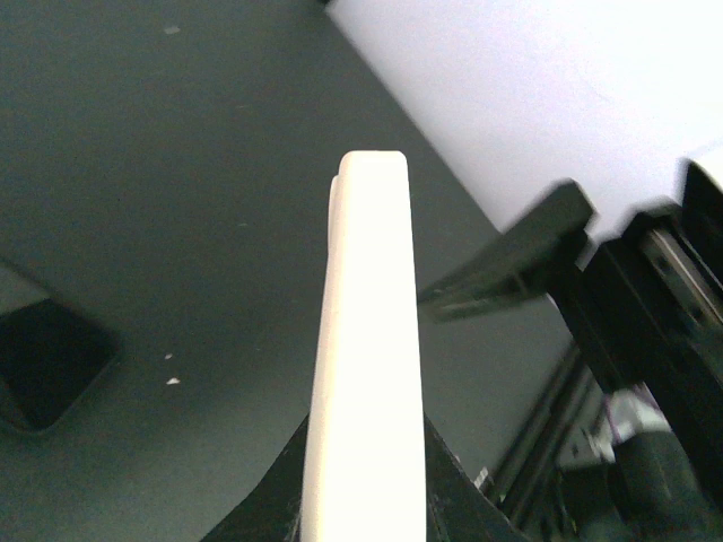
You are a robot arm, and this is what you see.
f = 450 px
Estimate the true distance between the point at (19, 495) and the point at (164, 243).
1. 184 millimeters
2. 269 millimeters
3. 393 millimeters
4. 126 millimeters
1.
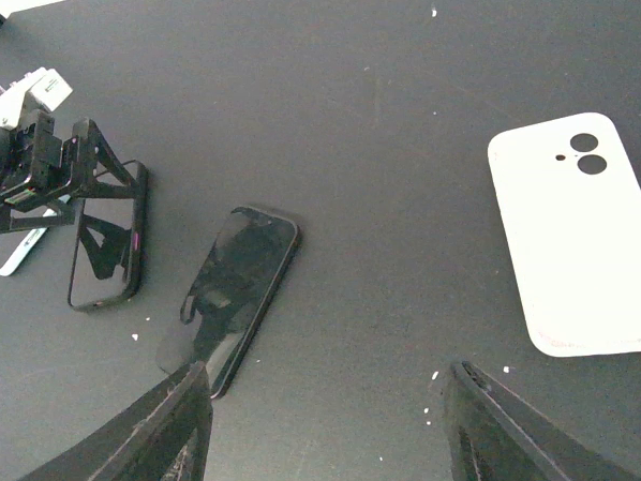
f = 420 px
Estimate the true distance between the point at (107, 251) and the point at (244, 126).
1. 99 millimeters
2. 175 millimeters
2.
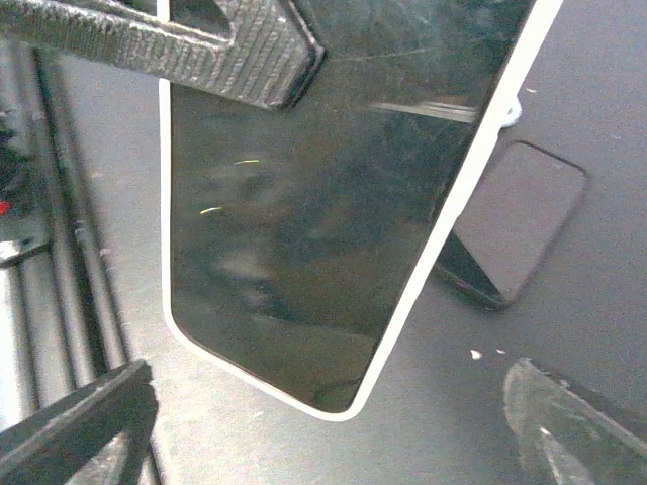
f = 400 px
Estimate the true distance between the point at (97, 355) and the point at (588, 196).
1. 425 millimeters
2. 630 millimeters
1.
